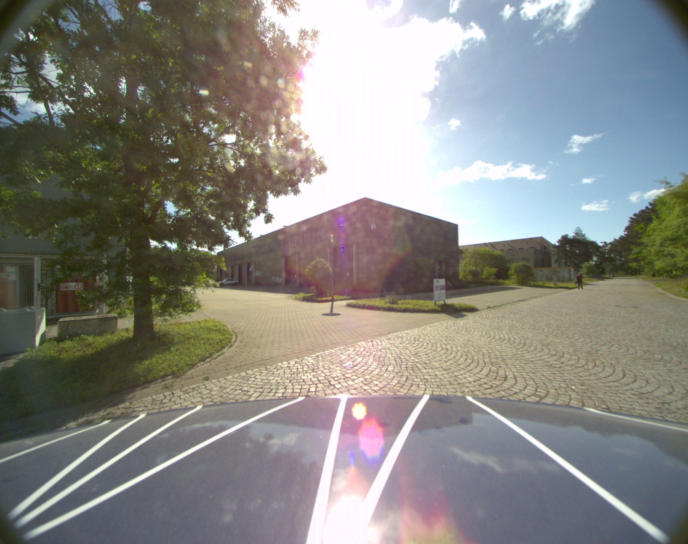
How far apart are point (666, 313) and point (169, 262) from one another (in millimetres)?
17760

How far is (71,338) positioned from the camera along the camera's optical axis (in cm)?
579

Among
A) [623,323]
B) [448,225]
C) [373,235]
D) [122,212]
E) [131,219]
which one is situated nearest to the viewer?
[122,212]

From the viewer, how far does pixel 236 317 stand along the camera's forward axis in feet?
31.4

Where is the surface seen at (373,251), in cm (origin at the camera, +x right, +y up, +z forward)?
(318, 259, 2766)

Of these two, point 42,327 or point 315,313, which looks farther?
point 315,313

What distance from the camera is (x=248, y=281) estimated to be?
56.1 meters

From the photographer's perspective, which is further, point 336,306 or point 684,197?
point 684,197

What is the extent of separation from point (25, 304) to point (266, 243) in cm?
4104

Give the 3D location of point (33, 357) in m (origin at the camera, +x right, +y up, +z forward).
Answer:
(-6.07, -1.61, 4.70)

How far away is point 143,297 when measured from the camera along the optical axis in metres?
5.20

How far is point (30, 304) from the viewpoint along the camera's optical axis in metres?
8.48

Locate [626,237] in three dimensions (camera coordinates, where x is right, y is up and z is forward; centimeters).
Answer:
(6037, 808, 5193)

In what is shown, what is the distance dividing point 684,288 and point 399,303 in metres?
18.7

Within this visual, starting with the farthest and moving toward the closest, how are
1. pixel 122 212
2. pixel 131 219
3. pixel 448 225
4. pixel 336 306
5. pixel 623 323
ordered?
pixel 448 225, pixel 336 306, pixel 623 323, pixel 131 219, pixel 122 212

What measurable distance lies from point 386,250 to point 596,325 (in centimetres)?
2213

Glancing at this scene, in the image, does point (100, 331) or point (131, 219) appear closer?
point (131, 219)

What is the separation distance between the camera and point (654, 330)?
22.8 ft

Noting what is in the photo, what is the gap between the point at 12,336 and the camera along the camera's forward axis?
4.83 metres

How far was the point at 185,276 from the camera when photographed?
5.75 metres

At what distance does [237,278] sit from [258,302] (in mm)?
51980

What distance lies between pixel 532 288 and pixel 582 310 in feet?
59.2

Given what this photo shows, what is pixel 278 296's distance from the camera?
69.7ft
